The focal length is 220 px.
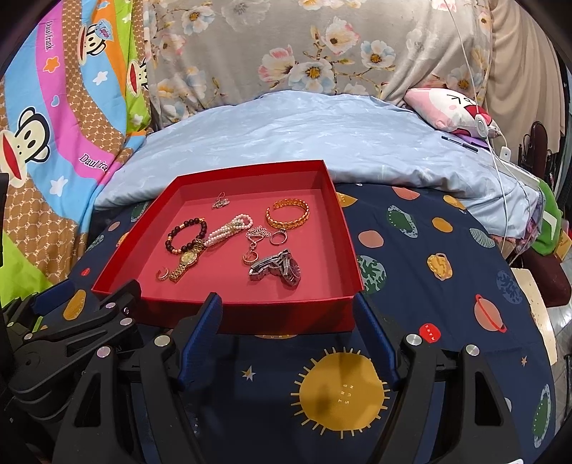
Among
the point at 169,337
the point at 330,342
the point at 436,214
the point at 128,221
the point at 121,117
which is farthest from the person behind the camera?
the point at 121,117

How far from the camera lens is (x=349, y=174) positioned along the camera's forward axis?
32.5 cm

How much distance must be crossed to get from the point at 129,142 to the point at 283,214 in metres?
0.677

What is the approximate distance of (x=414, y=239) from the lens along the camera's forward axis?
0.776 ft

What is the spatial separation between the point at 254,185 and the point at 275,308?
0.241 m

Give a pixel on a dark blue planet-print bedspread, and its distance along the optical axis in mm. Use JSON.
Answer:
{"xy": [429, 286], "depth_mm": 184}

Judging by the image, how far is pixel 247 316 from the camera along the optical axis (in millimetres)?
144

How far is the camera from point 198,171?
36.5 centimetres

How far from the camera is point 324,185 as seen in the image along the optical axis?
0.998 ft

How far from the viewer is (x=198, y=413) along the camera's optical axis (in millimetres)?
116

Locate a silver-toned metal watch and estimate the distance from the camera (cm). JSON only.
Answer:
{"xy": [277, 268], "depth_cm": 20.8}

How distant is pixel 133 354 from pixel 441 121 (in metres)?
0.946

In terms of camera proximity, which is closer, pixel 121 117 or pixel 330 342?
pixel 330 342

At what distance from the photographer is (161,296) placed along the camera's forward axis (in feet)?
0.660

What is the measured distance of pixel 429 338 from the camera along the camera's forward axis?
142 millimetres

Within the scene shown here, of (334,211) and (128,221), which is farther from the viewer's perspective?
(128,221)

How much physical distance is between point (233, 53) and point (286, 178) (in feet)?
2.922

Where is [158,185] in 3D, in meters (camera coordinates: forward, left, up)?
(0.345, 0.234, 0.100)

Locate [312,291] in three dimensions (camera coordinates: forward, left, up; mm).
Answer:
(197, -23, -46)
